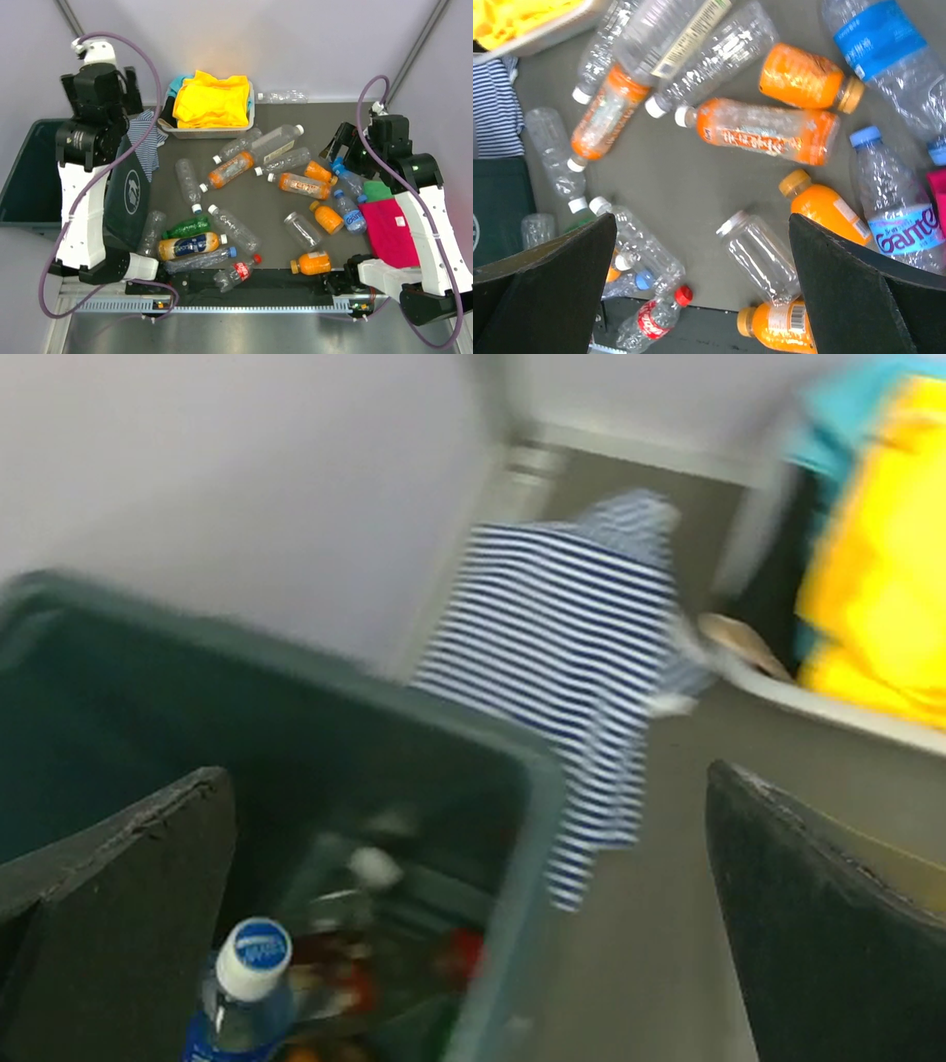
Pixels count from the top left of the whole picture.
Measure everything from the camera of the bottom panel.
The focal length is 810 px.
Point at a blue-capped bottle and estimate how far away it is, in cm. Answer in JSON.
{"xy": [232, 1012], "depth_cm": 43.9}
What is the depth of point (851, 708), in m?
0.487
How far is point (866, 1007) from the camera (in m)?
0.087
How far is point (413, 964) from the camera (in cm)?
53.5
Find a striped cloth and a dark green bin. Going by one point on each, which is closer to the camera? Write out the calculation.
Striped cloth: at (564, 649), depth ≈ 64.3 cm
Dark green bin: at (306, 672), depth ≈ 29.9 cm
Comparison: 29.9 < 64.3
Closer to the camera: dark green bin
